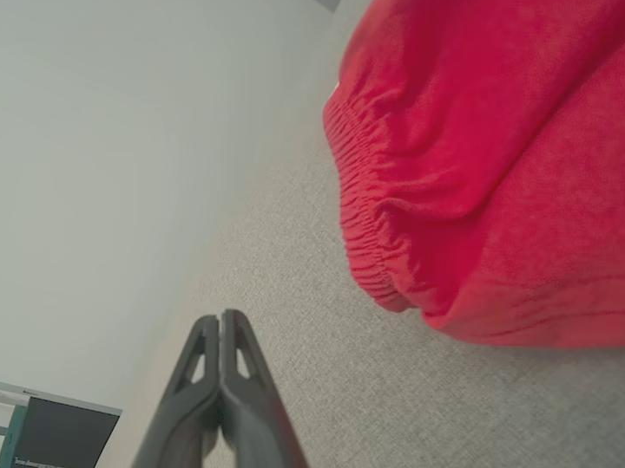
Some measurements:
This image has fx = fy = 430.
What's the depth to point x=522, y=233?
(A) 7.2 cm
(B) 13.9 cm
(B) 13.9 cm
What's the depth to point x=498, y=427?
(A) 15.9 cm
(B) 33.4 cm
(A) 15.9 cm
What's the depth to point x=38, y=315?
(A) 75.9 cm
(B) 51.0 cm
(A) 75.9 cm
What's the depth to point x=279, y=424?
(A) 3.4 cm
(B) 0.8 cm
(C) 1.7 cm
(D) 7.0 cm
(D) 7.0 cm
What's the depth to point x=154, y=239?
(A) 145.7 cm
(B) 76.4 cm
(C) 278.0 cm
(B) 76.4 cm
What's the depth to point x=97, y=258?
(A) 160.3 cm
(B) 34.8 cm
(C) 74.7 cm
(C) 74.7 cm
